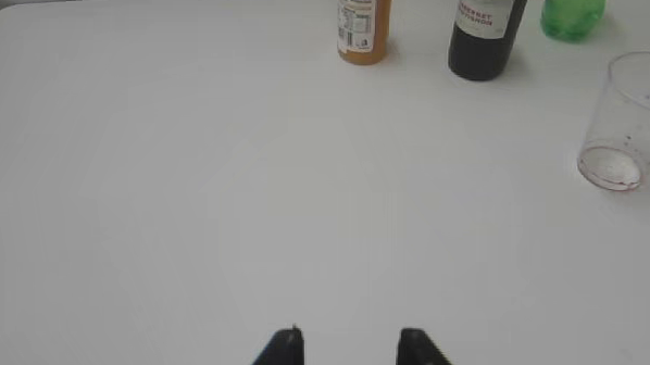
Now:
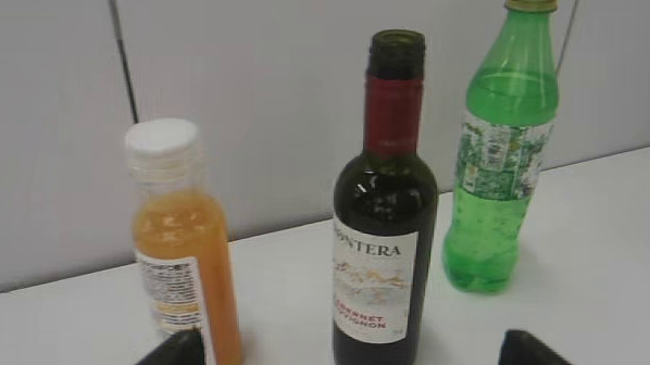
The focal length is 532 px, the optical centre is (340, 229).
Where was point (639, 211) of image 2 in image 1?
out of view
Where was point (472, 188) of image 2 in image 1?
out of view
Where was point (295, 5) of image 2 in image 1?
out of view
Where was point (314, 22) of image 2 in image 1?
out of view
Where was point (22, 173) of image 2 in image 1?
out of view
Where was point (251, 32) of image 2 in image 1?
out of view
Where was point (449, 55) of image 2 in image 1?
out of view
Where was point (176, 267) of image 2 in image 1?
out of view
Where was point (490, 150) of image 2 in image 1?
out of view
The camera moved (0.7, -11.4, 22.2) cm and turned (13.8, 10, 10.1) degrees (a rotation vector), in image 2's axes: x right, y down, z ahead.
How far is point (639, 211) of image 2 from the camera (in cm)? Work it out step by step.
Same point in image 1: out of view, so can't triangulate
Depth by eye ≈ 49.8 cm
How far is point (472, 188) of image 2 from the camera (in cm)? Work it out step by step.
Same point in image 1: out of view, so can't triangulate
Depth by eye ≈ 35.9 cm
